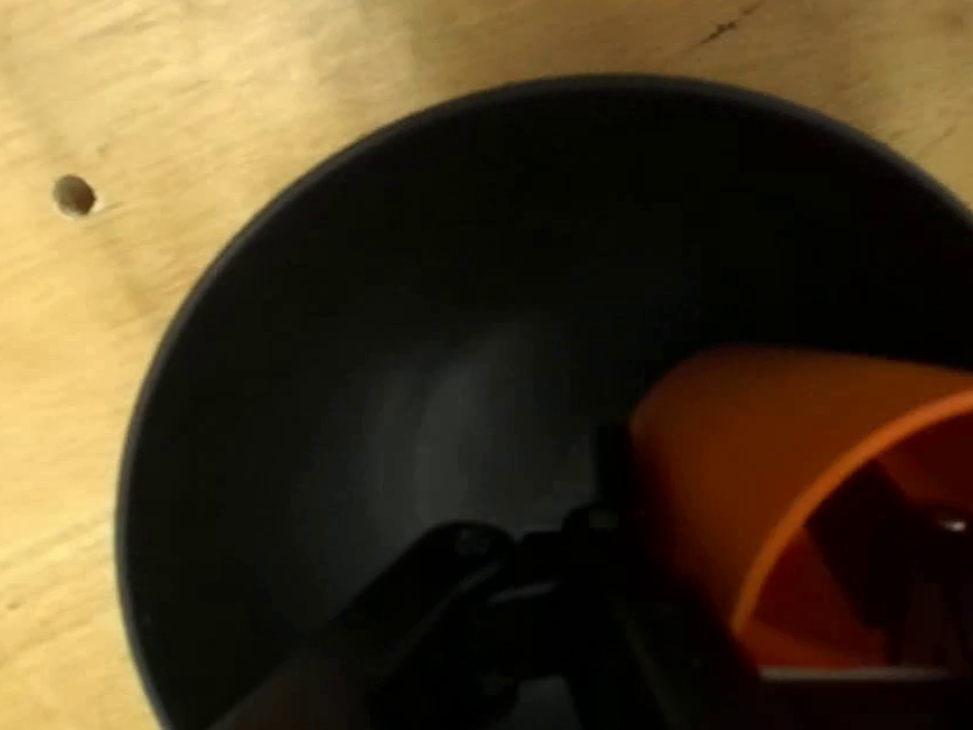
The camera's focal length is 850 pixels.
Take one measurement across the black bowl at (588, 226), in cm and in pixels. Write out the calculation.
True size ≈ 13.2 cm
Opposite edges: (119, 504), (927, 175)
Apparent size = √((927 - 119)² + (504 - 175)²) = 872 px
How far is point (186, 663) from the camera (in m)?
0.146
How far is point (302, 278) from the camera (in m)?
0.148
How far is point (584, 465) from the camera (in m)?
0.208
